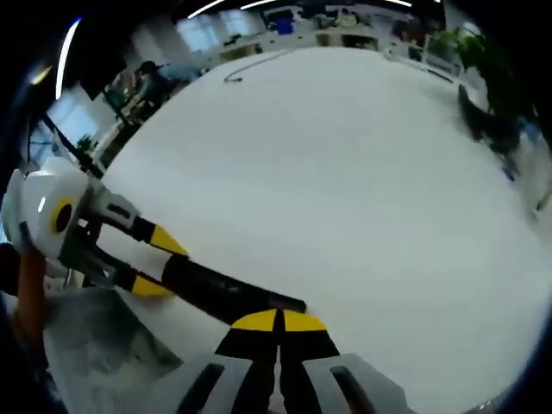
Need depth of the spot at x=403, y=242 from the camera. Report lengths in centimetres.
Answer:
about 13.8 centimetres
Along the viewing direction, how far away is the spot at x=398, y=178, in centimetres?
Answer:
about 16.8 centimetres
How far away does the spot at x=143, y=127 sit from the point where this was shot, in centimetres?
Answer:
about 53.8 centimetres
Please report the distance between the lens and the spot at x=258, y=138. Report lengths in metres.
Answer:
about 0.251 metres
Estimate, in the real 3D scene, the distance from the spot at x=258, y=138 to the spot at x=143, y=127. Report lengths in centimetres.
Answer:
about 66.4 centimetres
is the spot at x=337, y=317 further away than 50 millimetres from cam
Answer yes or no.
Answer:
yes
